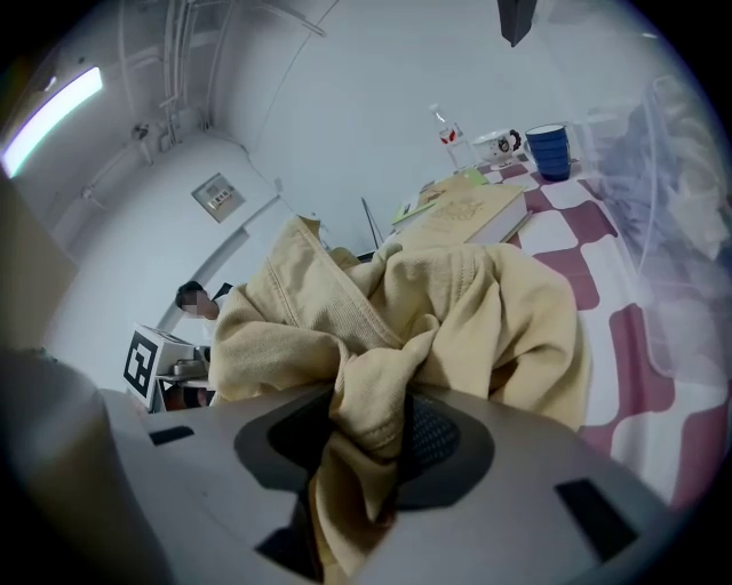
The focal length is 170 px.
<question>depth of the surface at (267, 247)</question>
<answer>2.03 metres.</answer>
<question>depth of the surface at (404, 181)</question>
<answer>1.28 metres.</answer>
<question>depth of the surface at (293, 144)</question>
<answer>1.35 metres.</answer>
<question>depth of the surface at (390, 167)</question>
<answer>1.23 metres.</answer>
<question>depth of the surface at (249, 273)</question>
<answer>1.91 metres.</answer>
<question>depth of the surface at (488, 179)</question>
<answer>0.32 metres.</answer>
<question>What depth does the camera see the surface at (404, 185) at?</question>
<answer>1.32 metres.</answer>
